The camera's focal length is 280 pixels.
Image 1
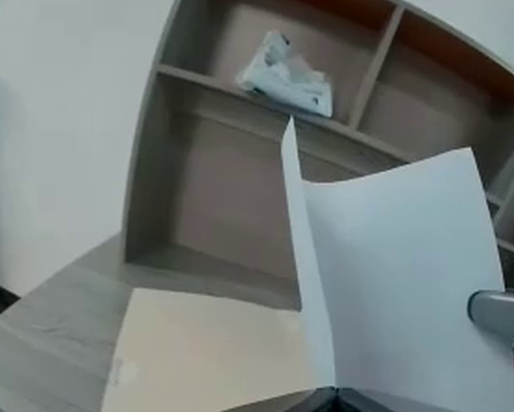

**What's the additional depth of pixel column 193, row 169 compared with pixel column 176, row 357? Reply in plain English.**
By about 25.6 cm.

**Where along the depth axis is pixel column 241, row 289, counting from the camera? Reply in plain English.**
53.2 cm or so.

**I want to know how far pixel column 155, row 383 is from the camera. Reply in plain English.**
29.0 cm, roughly.

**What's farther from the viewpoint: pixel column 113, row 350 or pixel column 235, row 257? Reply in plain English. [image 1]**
That would be pixel column 235, row 257.

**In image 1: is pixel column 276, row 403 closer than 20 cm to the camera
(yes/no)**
yes

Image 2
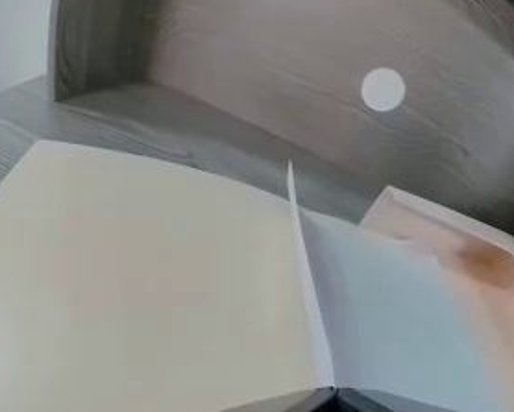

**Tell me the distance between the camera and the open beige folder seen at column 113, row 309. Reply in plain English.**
Its depth is about 14.0 cm.

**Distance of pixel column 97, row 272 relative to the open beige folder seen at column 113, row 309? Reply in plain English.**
About 2.6 cm.

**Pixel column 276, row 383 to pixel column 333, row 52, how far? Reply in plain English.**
Best guess: 32.3 cm.

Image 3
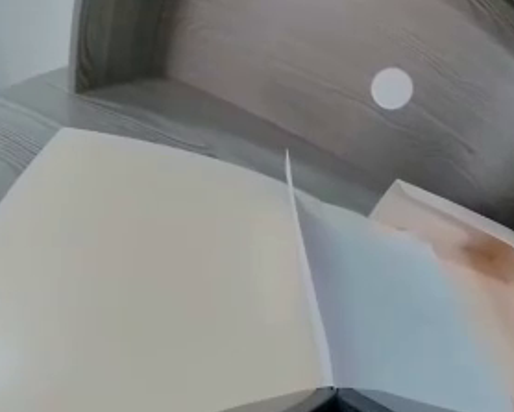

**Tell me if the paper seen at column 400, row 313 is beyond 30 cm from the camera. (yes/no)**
no

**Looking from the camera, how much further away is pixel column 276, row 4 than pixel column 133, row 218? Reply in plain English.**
Around 11.6 cm, I think.

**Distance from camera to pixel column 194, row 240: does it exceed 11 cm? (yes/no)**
yes

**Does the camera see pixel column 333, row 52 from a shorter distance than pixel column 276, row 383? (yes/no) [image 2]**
no

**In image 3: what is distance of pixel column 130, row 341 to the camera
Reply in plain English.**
Maybe 12.7 cm.

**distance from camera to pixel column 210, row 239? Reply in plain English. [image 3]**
About 18.9 cm from the camera.

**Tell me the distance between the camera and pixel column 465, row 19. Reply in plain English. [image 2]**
I'd say 22.1 cm.

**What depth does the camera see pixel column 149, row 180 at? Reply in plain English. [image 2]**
Maybe 22.0 cm.

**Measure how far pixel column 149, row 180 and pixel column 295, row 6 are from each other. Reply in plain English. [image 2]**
Just about 23.7 cm.

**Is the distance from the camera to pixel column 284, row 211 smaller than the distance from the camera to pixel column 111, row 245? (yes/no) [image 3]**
no

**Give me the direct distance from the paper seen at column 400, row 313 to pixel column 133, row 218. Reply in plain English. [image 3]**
Straight line: 20.3 cm.

